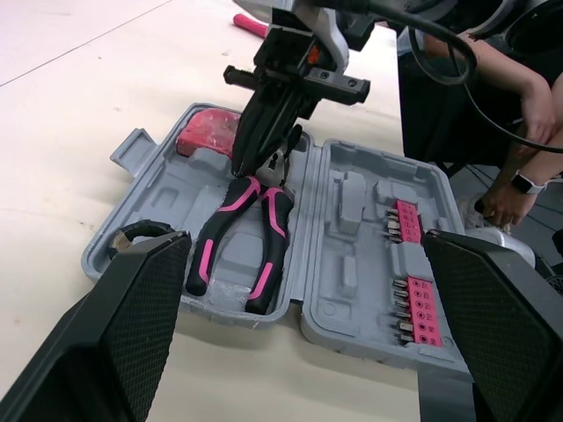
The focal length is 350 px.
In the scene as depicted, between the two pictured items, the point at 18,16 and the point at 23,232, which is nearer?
the point at 23,232

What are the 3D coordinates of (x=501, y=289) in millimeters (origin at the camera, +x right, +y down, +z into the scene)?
(43, 15, 66)

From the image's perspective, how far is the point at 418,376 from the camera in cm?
20.0

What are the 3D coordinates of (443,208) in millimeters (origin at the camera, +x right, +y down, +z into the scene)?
(140, -4, 292)

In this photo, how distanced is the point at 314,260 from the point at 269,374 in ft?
0.24

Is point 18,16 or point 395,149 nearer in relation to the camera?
point 395,149

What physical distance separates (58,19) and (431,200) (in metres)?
0.51

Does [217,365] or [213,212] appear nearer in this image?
[217,365]

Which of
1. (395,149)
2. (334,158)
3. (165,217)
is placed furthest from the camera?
(395,149)

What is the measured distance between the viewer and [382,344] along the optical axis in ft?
0.61

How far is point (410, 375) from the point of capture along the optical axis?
19.8 cm

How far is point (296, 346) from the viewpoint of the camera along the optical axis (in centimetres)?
20.0

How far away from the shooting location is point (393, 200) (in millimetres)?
284

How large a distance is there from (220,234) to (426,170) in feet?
0.68

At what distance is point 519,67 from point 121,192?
914 millimetres

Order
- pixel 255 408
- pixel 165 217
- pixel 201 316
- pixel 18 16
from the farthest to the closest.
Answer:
pixel 18 16
pixel 165 217
pixel 201 316
pixel 255 408

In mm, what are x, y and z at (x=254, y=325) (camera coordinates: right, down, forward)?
(-14, 60, 184)

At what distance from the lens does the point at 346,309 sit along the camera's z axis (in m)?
0.21

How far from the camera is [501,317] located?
2.62 inches

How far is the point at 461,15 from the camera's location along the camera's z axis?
27.8 cm

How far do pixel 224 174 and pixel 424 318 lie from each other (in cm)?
17.4

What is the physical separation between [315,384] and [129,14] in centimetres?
55.6

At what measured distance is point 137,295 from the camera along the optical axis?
6.7 cm
